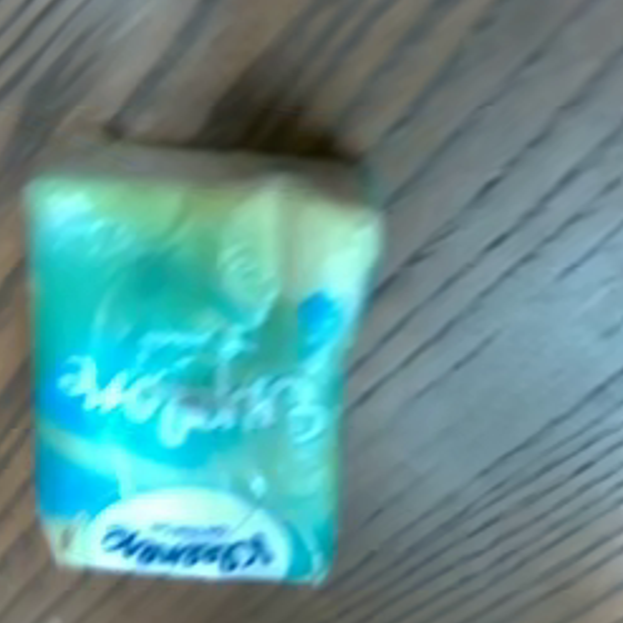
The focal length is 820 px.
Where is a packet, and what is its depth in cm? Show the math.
Pixel: (205, 250)
Opposite edges: (34, 352), (340, 376)
Apparent size = √((340 − 34)² + (376 − 352)²) = 307 px
Physical size ≈ 4.7 cm
Depth = focal length × physical size ÷ apparent size = 820 × 4.7 ÷ 307 = 12.6 cm
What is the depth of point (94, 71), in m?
0.130
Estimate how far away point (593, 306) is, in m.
0.151
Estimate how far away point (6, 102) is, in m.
0.133
